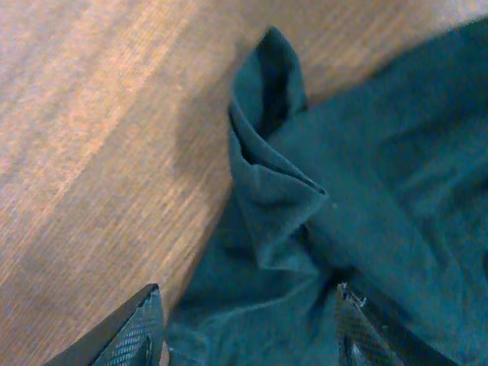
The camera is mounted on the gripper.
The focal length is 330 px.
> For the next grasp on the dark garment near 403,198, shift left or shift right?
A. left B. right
B. right
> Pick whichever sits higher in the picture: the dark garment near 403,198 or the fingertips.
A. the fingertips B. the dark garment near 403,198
B. the dark garment near 403,198
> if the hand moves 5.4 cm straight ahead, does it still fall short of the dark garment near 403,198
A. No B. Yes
B. Yes
